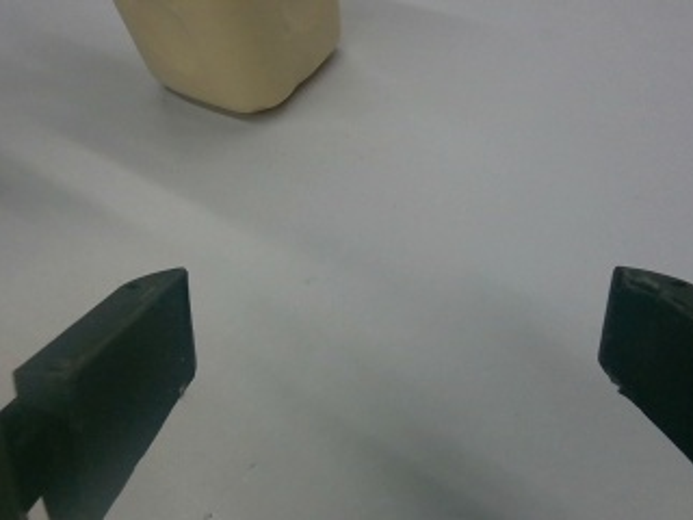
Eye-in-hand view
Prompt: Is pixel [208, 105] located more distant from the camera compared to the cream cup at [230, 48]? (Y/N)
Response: Y

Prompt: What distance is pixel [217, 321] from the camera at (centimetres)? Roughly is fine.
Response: 17 centimetres

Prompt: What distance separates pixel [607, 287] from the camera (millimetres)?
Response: 159 millimetres

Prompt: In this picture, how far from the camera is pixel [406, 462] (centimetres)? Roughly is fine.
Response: 13 centimetres

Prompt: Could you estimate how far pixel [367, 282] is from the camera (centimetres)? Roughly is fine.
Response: 17 centimetres

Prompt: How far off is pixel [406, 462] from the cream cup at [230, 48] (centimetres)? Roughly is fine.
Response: 17 centimetres

